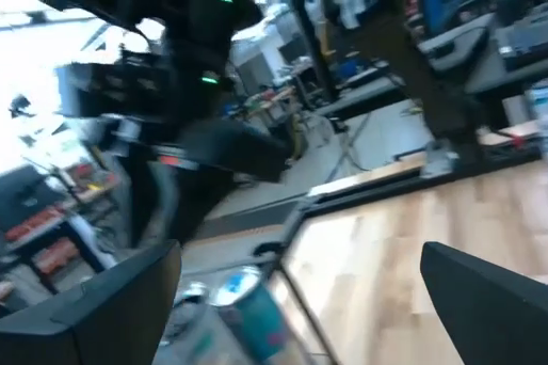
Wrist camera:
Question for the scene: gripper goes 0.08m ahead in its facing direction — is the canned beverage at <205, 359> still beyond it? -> yes
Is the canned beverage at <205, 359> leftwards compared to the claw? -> yes
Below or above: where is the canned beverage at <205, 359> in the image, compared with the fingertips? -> below
